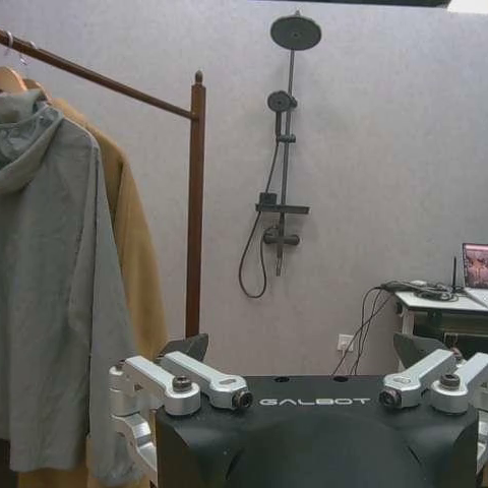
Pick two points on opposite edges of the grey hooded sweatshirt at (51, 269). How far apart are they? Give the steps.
Real size ≈ 67.2 cm
Edges: (46, 104), (59, 468)
Apparent size = sqrt((59 - 46)^2 + (468 - 104)^2) = 364 px
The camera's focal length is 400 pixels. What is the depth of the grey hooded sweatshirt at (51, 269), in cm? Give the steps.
Distance from the camera = focal length * real size / apparent size = 400 * 67.2 / 364 = 73.8 cm
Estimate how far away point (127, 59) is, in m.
2.120
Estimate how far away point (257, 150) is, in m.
2.149
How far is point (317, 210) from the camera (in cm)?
217.3
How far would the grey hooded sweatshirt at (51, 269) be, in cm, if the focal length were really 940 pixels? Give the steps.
Distance from the camera = focal length * real size / apparent size = 940 * 67.2 / 364 = 173.5 cm
